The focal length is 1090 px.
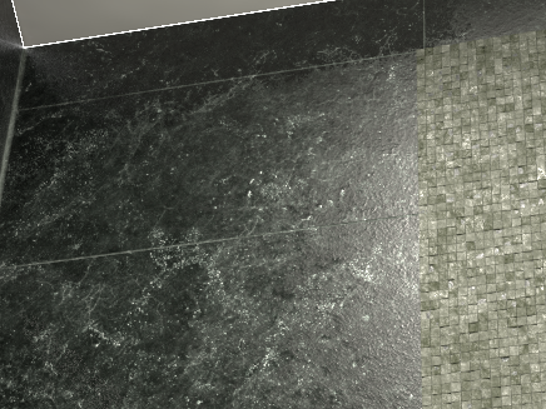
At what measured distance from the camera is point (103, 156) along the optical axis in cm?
280

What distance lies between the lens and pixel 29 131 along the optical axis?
115 inches

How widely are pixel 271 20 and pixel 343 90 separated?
0.98 ft

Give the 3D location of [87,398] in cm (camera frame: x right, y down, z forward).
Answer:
(-38, 41, 252)

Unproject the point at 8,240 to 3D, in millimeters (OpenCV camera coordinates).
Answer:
(-587, 85, 2793)

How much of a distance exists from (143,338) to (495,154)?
0.86 metres

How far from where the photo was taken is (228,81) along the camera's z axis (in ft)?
9.03

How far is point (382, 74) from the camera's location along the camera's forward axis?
2587 mm

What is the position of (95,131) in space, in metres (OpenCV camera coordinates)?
(-0.40, -0.17, 2.84)

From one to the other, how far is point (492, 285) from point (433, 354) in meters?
0.19

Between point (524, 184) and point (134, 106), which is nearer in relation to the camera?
point (524, 184)

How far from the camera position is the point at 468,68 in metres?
2.50

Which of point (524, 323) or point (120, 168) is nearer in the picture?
point (524, 323)

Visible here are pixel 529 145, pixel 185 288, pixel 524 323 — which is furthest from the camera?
pixel 185 288

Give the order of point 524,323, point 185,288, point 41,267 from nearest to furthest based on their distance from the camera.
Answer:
point 524,323 → point 185,288 → point 41,267

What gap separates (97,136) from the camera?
2.83 metres

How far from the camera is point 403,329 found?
2288 mm

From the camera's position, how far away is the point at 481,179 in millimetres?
2362

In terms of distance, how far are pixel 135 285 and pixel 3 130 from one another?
0.55 meters

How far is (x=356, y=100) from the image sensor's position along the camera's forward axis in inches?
102

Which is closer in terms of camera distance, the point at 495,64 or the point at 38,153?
the point at 495,64

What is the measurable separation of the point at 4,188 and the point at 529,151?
1.27 metres

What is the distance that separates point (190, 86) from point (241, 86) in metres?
0.13
